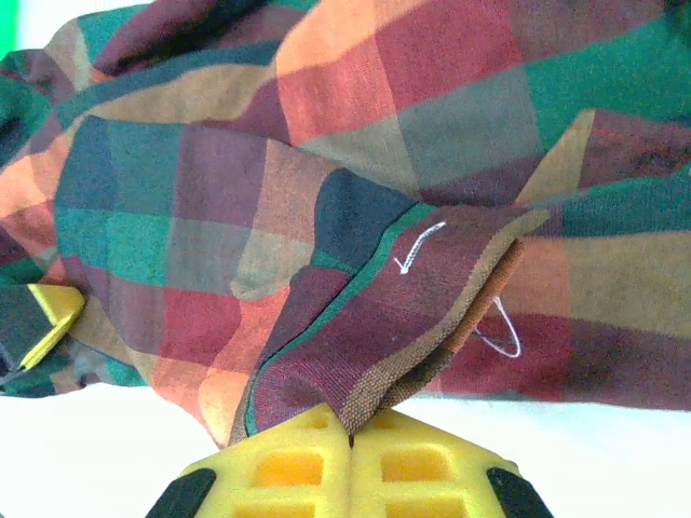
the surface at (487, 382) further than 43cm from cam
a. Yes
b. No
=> b
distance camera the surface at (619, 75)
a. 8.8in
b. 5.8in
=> b
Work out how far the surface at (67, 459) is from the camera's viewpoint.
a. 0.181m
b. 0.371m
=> b
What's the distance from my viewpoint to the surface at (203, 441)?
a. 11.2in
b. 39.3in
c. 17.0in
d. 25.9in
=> a
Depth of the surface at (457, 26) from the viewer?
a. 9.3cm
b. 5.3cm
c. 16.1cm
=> c
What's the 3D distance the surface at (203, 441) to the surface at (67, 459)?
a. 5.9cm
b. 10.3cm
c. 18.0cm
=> c
